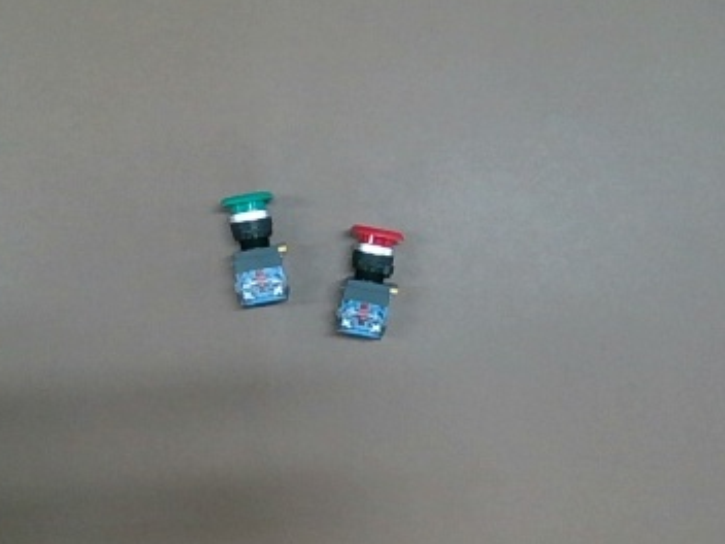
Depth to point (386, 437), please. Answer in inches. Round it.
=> around 23 in
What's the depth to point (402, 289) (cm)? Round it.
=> around 59 cm
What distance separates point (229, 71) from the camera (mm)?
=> around 591 mm
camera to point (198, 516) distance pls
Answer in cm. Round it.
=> around 59 cm
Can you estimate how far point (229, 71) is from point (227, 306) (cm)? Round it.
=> around 17 cm
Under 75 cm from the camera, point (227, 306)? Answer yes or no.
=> yes
